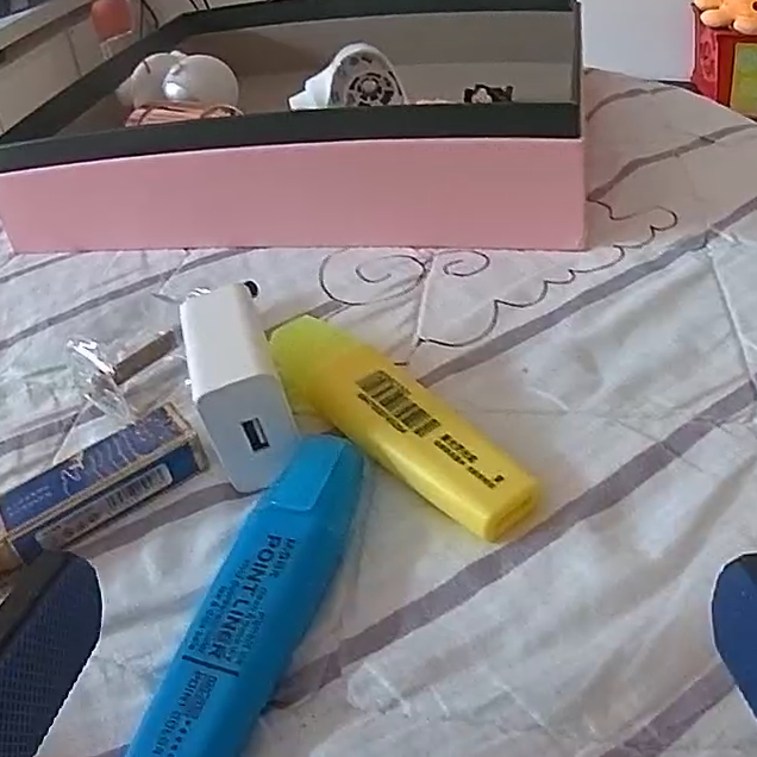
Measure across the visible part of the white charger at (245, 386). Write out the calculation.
Actual span ≈ 2.3 cm
Endpoints: (195, 403), (277, 376)
Span in pixels = sqrt((277 - 195)^2 + (403 - 376)^2) = 86 px
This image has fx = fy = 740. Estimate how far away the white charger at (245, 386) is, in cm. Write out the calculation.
Distance from the camera = focal length * actual span / span in pixels = 740 * 2.3 / 86 = 19.8 cm
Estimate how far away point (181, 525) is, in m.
0.19
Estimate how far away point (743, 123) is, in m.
0.36
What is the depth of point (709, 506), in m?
0.17
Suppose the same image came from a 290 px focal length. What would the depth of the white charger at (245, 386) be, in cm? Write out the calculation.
Distance from the camera = focal length * actual span / span in pixels = 290 * 2.3 / 86 = 7.8 cm
